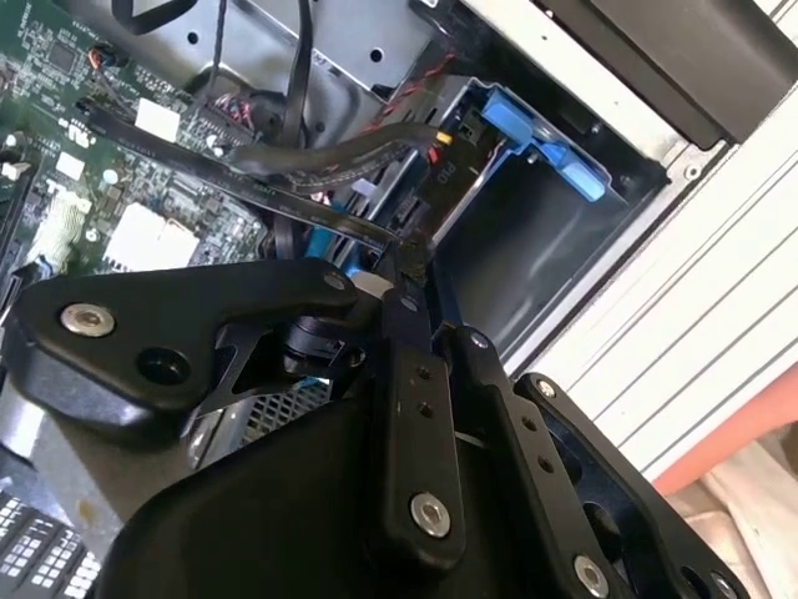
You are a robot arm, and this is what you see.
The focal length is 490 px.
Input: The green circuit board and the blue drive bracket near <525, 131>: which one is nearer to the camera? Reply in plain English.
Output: Between the blue drive bracket near <525, 131> and the green circuit board, the nearer to the camera turns out to be the blue drive bracket.
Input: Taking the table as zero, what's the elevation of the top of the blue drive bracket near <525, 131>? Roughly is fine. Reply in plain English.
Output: The top of the blue drive bracket near <525, 131> is 159 millimeters above the table.
